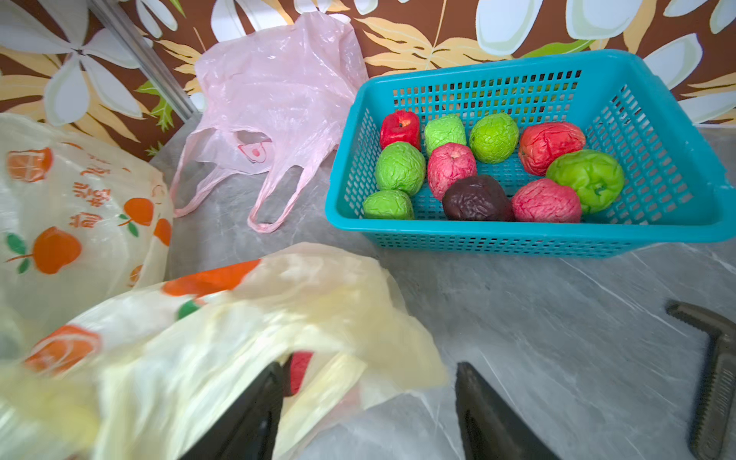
Should the hand be moved left or right to match up with the pink bag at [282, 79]?

left

Should the hand be moved left or right to match up with the red apple at [402, 127]?

right

Should the hand be moved left or right to match up with the dark maroon apple at [473, 200]?

right

Still short of the pink bag after the jaws advance 30 centimeters straight ahead?

yes

